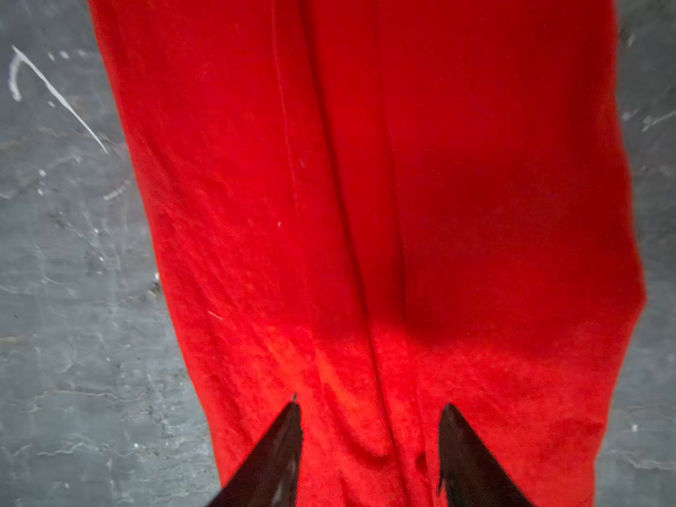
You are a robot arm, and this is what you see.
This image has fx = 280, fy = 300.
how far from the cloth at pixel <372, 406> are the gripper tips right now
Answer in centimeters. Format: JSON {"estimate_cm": 6.8}
